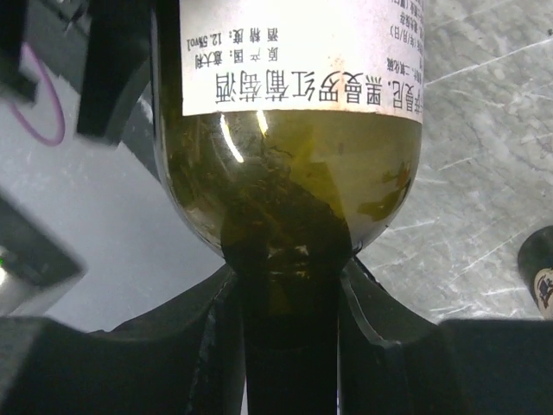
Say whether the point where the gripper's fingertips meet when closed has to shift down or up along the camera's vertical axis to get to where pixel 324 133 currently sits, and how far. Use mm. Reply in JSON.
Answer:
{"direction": "up", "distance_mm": 34}

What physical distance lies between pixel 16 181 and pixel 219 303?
1.664 feet

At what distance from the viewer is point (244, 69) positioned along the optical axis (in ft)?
0.259

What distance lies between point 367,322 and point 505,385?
45 millimetres

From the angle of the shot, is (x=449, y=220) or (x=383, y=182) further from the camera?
(x=449, y=220)

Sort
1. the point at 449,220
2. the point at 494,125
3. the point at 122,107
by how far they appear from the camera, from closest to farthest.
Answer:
the point at 122,107
the point at 494,125
the point at 449,220

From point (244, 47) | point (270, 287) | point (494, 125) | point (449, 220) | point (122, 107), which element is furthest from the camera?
point (449, 220)

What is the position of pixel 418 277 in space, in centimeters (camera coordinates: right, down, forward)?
(14.8, 7.3, 38.0)

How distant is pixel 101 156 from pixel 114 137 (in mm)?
327

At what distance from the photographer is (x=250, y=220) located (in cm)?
9.1

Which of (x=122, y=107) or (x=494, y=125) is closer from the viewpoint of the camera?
(x=122, y=107)

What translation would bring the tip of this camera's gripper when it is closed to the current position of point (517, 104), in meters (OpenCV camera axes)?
(0.197, -0.106, 0.150)

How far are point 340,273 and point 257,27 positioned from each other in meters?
0.069

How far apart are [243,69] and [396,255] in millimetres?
337

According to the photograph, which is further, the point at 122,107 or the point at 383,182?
the point at 122,107

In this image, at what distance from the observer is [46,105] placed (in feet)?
1.449

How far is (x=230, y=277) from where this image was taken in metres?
0.109

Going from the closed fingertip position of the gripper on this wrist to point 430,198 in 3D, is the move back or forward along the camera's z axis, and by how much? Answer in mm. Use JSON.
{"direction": "forward", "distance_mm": 200}

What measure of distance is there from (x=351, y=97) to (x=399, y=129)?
0.63 inches

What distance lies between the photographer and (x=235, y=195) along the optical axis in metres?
0.090

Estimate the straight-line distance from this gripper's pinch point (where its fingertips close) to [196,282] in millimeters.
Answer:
343

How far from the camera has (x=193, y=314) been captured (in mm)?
82

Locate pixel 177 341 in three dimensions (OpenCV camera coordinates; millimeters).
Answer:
(-17, 23, 65)

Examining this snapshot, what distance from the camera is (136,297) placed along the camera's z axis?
1.658 ft

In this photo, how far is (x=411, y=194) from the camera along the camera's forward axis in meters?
0.354

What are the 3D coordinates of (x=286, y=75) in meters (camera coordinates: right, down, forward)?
(0.002, -0.027, 0.077)

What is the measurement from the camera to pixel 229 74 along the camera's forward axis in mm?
80
